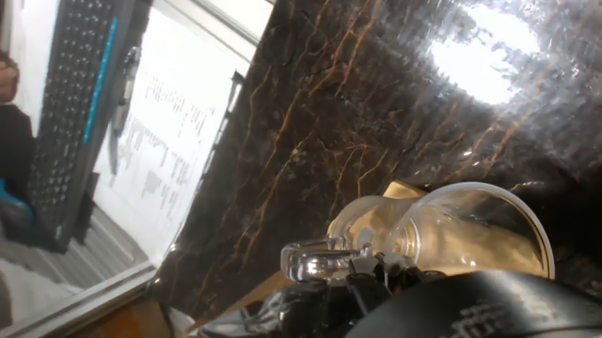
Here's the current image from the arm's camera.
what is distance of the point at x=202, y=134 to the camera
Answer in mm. 502
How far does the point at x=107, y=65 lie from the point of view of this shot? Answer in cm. 51.6
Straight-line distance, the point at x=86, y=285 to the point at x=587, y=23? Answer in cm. 76.9
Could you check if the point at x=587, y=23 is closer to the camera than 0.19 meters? No.
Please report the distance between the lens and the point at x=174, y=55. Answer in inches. 19.6
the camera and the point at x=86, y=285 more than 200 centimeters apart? No.
